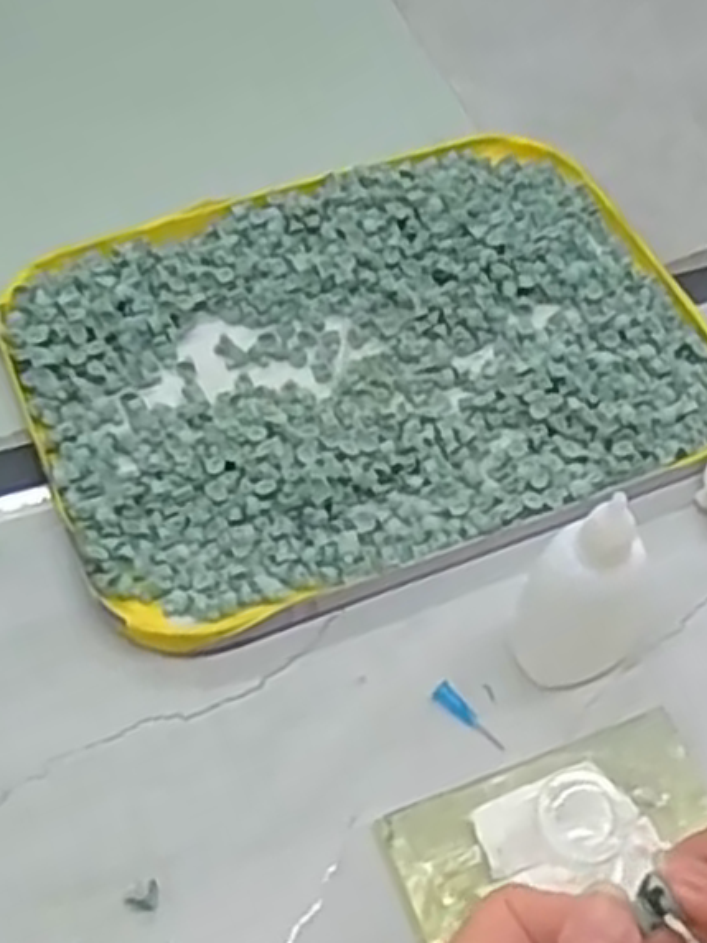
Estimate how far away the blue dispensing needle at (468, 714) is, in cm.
39.8
